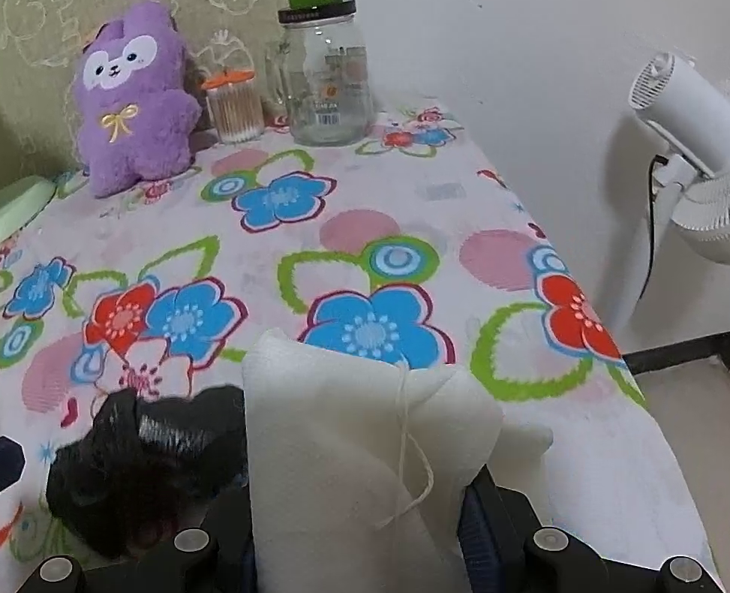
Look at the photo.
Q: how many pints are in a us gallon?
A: there are 8 pints in a us gallon.
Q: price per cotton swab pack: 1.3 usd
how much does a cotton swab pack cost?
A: 1.3 usd
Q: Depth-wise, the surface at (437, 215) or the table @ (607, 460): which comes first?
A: It's the table @ (607, 460).
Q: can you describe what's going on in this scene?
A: a gripper is holding a piece of whitish cloth-like material with a loose string over a surface covered in a colorful floral cloth. a crumpled black item lies to the left, and a plush toy, a container of thin sticks and a jar sit toward the back. a white device with round vents stands off to the right by the wall.
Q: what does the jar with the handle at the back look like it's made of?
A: clear glass
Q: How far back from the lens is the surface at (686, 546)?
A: Its depth is about 13.2 centimeters.
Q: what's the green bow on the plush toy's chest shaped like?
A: the bow on the plush toy is actually yellow, and it's a simple ribbon bow with two loops and hanging ends.
